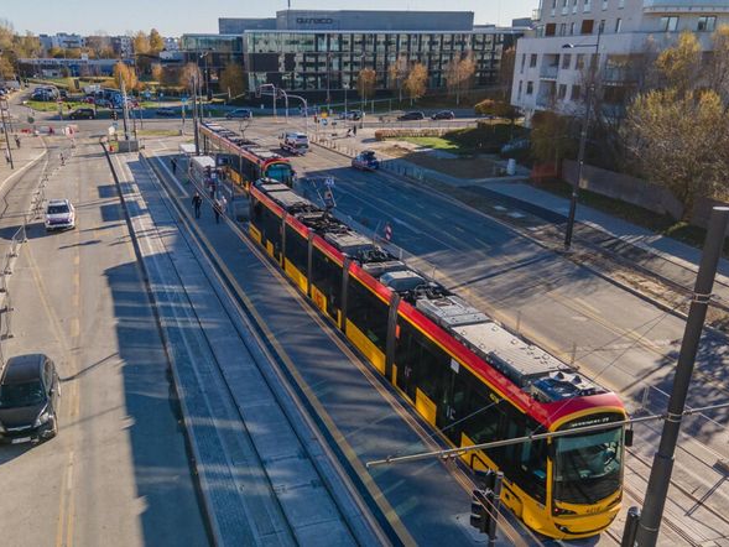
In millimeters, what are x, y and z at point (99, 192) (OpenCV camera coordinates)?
(-19908, -6097, 44022)

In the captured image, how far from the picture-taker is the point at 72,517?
12.5m

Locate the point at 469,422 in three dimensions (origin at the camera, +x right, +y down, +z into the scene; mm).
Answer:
(2404, 3405, 13261)

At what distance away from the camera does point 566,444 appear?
10.8m

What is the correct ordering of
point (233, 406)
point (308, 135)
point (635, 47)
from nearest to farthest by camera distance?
1. point (233, 406)
2. point (635, 47)
3. point (308, 135)

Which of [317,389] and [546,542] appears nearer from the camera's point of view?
[546,542]

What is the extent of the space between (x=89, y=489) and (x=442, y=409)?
330 inches

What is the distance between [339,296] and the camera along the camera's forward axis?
20.2m

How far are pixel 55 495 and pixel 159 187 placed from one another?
35648 millimetres

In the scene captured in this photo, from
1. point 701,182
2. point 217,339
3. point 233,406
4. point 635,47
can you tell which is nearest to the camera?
point 233,406

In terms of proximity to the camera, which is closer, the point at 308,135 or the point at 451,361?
the point at 451,361

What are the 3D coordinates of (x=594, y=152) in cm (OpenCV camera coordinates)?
(1882, -986, 4734)

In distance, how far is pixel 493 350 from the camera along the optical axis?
1305 centimetres

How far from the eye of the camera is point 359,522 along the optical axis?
1238cm

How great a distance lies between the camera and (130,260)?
28.6m

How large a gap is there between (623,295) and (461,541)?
59.3 ft

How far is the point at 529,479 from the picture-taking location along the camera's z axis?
448 inches

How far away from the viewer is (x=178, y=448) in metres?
14.7

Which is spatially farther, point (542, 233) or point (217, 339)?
point (542, 233)

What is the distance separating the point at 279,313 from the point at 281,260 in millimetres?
4526

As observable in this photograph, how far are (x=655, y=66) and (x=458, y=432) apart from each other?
3708 cm

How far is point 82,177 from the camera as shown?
4954 centimetres

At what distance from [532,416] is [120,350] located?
46.7 feet
